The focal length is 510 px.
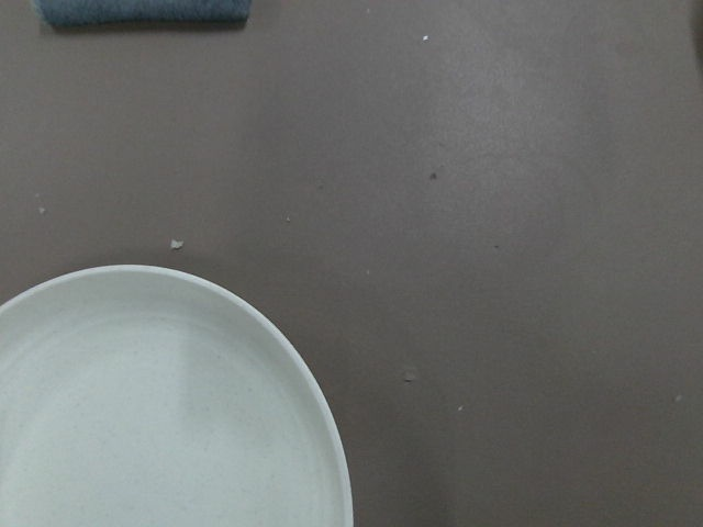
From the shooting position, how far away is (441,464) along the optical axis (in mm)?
211

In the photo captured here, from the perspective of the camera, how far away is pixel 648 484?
200 mm

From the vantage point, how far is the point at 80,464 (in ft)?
0.748

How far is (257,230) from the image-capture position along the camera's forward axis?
0.805 ft

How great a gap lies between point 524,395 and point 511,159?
10.7 cm

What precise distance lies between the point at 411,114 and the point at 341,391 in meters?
0.136

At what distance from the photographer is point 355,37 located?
26.2cm

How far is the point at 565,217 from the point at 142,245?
20.1 centimetres

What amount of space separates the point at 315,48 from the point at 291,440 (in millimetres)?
193

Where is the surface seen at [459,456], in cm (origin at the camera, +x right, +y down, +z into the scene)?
(4.4, 8.1, 21.1)

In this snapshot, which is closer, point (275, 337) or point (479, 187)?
point (275, 337)

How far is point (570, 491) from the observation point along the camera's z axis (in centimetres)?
20.3

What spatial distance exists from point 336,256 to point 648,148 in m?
0.150

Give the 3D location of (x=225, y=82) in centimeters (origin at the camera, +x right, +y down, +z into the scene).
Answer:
(-6.6, -9.4, 26.5)

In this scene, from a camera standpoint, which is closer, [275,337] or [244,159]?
[275,337]

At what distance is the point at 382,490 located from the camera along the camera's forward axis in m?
0.212

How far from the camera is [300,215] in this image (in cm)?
24.4

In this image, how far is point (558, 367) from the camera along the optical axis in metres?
0.214

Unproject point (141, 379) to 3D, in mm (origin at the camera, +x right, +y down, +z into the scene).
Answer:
(-97, 54, 234)

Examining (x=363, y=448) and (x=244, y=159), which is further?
(x=244, y=159)

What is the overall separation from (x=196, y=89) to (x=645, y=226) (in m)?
0.228
